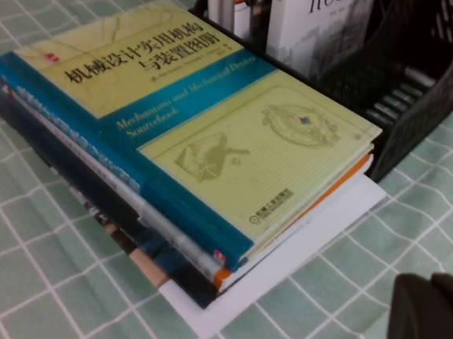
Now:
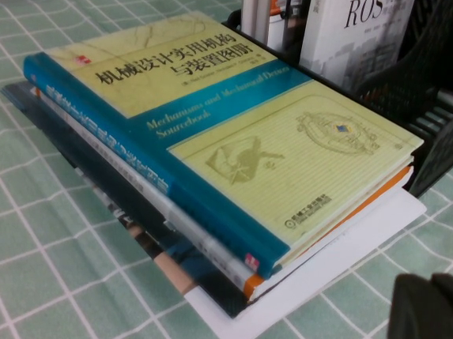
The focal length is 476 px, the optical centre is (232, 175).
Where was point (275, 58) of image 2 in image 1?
[241, 48]
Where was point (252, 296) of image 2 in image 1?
[221, 288]
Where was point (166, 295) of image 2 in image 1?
[143, 286]
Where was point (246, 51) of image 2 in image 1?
[213, 41]
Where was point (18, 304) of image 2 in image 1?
[3, 300]
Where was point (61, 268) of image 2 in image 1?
[42, 263]
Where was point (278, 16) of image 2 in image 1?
[243, 4]
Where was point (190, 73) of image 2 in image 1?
[158, 68]
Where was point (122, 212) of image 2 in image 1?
[98, 210]
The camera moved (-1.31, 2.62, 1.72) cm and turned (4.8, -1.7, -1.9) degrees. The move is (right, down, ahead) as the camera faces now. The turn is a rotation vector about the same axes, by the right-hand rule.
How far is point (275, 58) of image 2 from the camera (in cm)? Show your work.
In image 1: (241, 48)
Lens distortion: small
Corrected for the turn = (241, 48) rotated by (-4.8, 1.7, 1.9) degrees = (258, 90)
Disparity in y = 90 - 58 = 32 px
Pixels from centre = 90 - 175 = -85 px
Depth = (focal length * move down - pixels from centre * move ahead) / disparity = (476 * 2.62 - (-85) * 1.72) / 32 = (1247.12 - (-146.2)) / 32 = 1393.32 / 32 = 43.5 cm
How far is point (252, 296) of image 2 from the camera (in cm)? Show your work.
In image 1: (221, 288)
Lens distortion: small
Corrected for the turn = (221, 288) rotated by (-4.8, 1.7, 1.9) degrees = (231, 331)
Disparity in y = 331 - 296 = 35 px
Pixels from centre = 331 - 175 = 156 px
Depth = (focal length * move down - pixels from centre * move ahead) / disparity = (476 * 2.62 - 156 * 1.72) / 35 = (1247.12 - 268.32) / 35 = 978.8 / 35 = 28.0 cm
